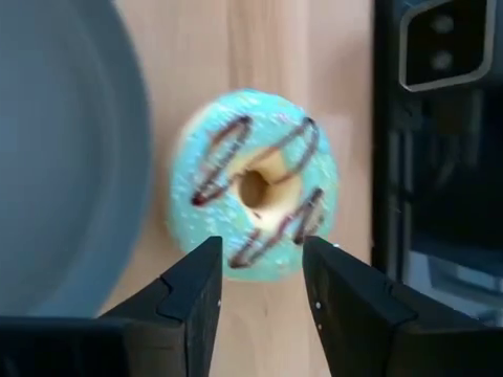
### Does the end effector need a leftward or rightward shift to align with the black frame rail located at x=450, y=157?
right

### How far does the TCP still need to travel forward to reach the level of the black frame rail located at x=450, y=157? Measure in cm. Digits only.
7.8

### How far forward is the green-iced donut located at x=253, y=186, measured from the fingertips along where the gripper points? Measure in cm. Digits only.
4.6

